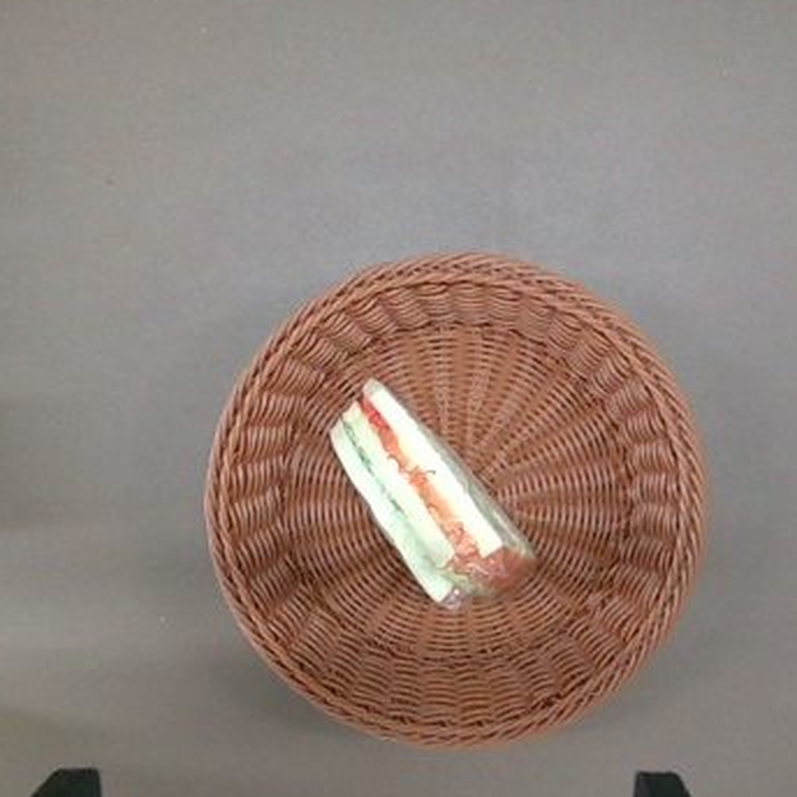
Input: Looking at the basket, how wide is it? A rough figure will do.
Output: 29 cm
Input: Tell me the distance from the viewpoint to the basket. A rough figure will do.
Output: 56 cm
